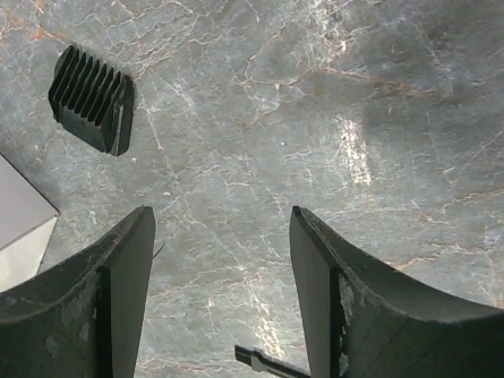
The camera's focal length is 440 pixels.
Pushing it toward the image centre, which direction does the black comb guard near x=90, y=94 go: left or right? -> right
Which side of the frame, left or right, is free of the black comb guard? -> right
